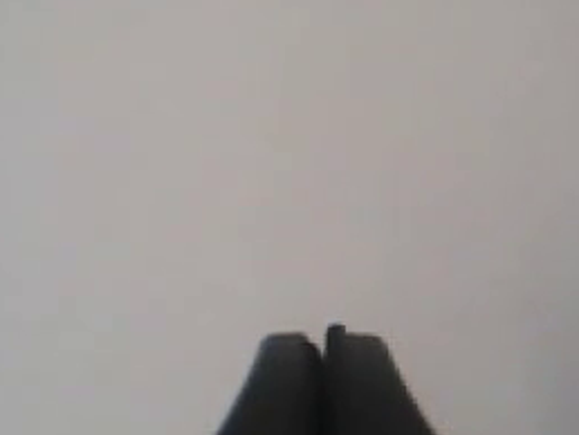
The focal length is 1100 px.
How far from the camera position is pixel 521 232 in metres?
0.25

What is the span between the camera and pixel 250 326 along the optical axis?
244 millimetres

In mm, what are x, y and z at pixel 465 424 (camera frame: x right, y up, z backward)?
(35, -41, -223)

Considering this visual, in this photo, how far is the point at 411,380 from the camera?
0.758 ft

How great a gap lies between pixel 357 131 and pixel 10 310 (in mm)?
92

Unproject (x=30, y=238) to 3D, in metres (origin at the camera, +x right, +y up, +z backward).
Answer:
(-0.062, -0.005, -0.267)

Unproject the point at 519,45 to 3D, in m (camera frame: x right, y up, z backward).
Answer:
(0.059, 0.044, -0.280)

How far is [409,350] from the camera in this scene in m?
0.23

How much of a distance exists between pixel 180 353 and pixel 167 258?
25mm

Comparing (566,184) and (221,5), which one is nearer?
(566,184)

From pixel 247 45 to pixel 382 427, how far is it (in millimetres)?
211

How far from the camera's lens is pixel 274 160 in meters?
0.27

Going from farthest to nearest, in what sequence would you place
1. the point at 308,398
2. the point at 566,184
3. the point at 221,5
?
the point at 221,5
the point at 566,184
the point at 308,398

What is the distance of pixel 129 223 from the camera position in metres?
0.27

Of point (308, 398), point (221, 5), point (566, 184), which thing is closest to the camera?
point (308, 398)

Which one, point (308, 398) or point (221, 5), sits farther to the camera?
point (221, 5)

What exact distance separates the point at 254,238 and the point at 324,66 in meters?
0.06

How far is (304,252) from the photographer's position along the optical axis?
25.3 centimetres

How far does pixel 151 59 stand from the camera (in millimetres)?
298

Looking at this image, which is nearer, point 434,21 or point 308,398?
point 308,398

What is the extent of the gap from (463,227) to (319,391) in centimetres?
15.3

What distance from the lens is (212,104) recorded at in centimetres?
28.4
